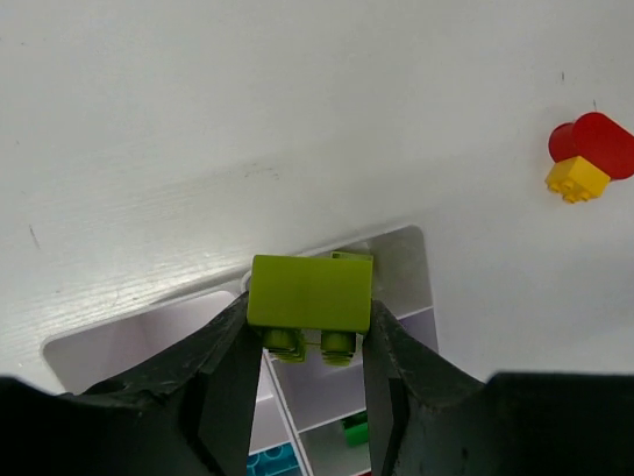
Range to the lime-green lego at (311, 292) (cm)?
=> 11.8
I'm checking: point (236, 434) further than 5 centimeters from the camera? (yes/no)
=> yes
Compare the depth of point (90, 242) and the container at (421, 269); which is closer to the camera?
=> container at (421, 269)
depth of point (179, 321)
(Unit: cm)
=> 34.3
If I drew a straight line from point (592, 18) to the container at (421, 269), how long would it be (cm)?
=> 30.2
Determine whether the green lego at (357, 431) is located at a distance greater than 70 centimeters from the camera. (yes/no)
=> no
